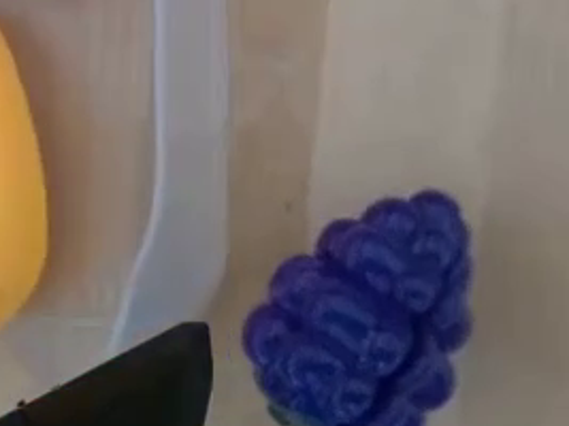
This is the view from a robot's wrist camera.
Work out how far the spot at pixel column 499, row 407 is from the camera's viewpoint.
around 181 mm
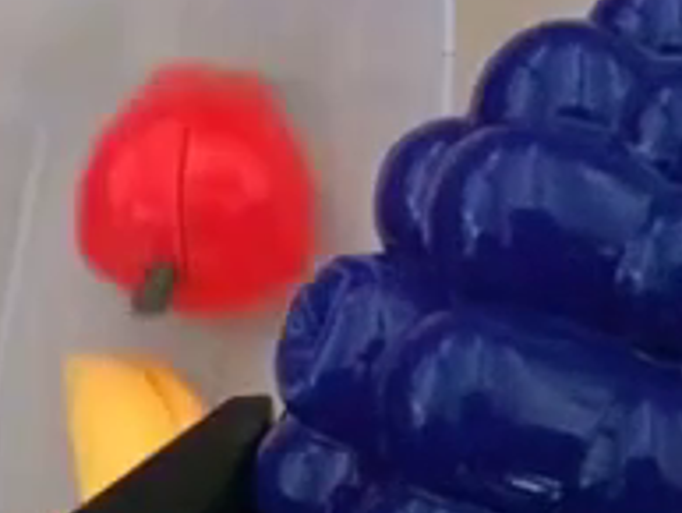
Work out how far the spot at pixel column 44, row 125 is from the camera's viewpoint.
around 338 mm
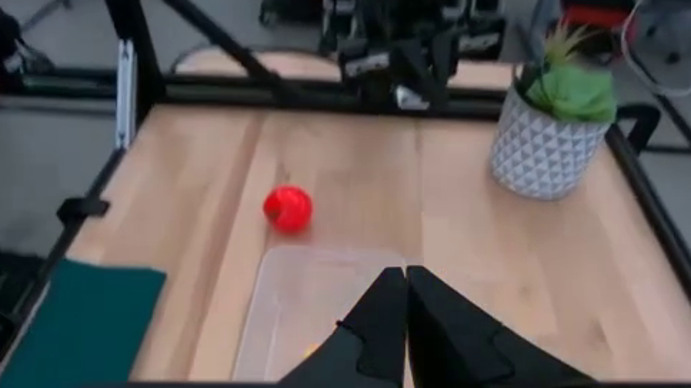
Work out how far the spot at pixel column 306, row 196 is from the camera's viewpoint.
around 557 mm
